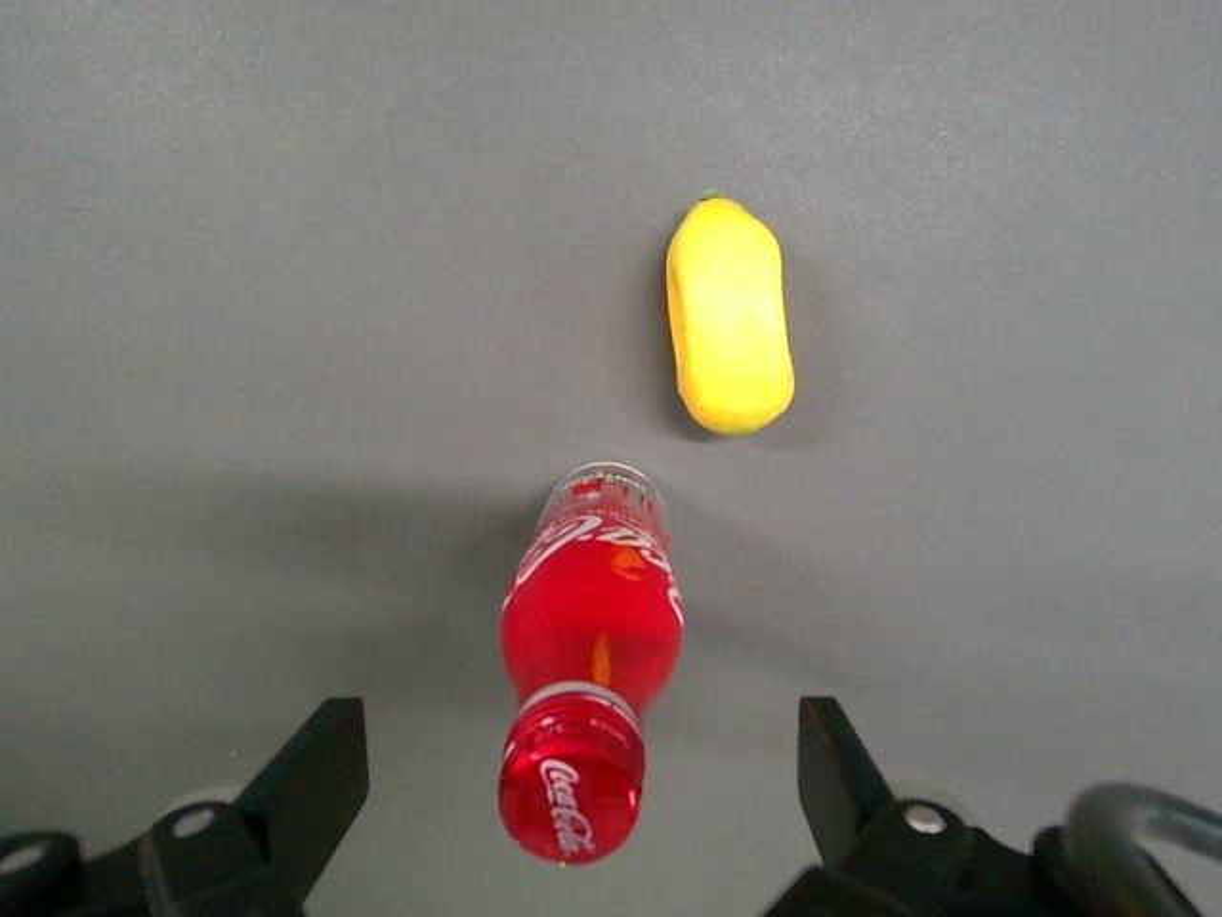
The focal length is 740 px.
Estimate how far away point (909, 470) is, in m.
0.310
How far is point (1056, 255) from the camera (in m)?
0.292
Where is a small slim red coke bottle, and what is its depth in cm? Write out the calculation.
Pixel: (592, 619)
Opposite edges: (507, 661), (675, 664)
Span in the image = sqrt((675 - 507)^2 + (664 - 661)^2) = 168 px
Real span ≈ 4.4 cm
Distance from the camera = focal length * real span / span in the image = 740 * 4.4 / 168 = 19.4 cm
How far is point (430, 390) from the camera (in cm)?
30.2
